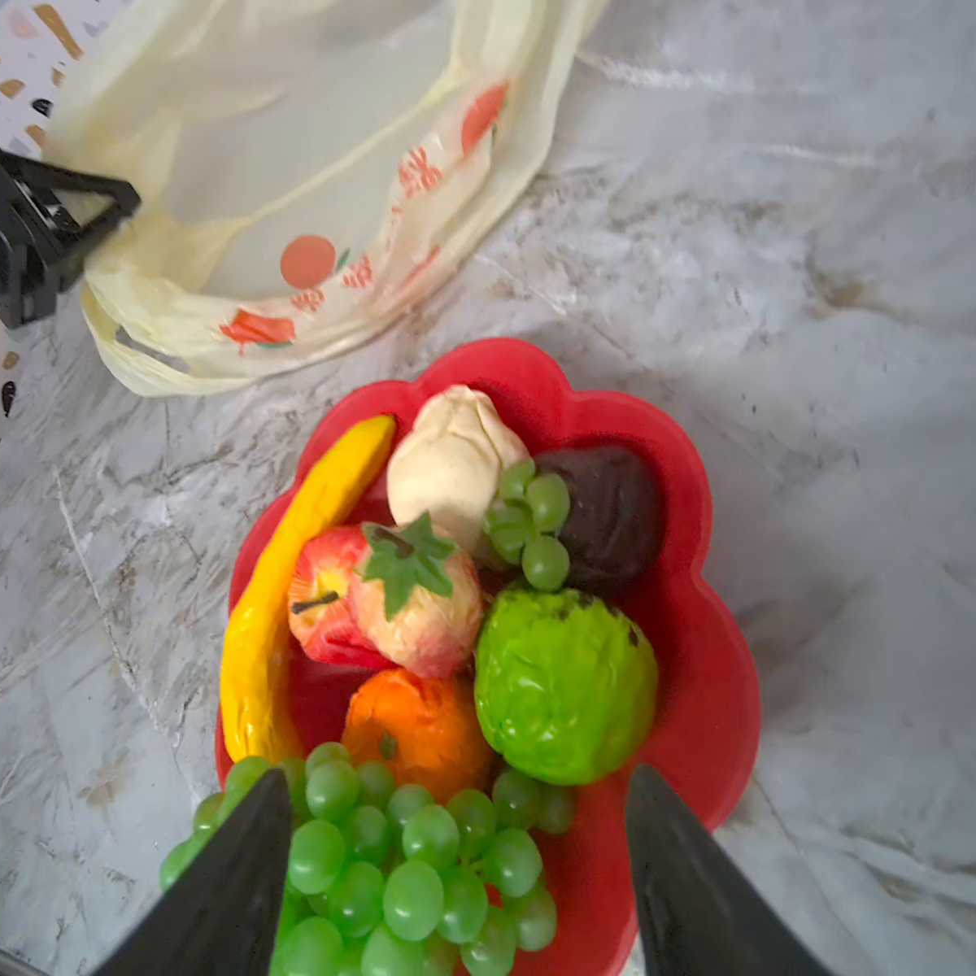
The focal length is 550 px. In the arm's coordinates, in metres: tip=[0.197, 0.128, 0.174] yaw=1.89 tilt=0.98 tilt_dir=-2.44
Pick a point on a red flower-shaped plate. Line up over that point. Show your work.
Red flower-shaped plate: pixel (700, 747)
Where the gripper would land: (655, 769)
Gap right in the image ≈ 0.025 m
Gap up in the image ≈ 0.008 m
Image right, in the arm's axes = (cos(yaw), sin(yaw)) = (cos(1.89), sin(1.89)) = (-0.314, 0.949)
Image up, in the arm's axes = (-sin(yaw), cos(yaw)) = (-0.949, -0.314)
Move = gap right · image right + gap up · image up = 0.025 · (-0.314, 0.949) + 0.008 · (-0.949, -0.314) = (-0.015, 0.021) m
New position = tip + move = (0.197, 0.128) + (-0.015, 0.021) = (0.182, 0.149) m
Distance to move = √((-0.015)² + 0.021²) = 0.026 m
Already lined up (within 0.02 m)? 0.026 ≥ 0.02, so no
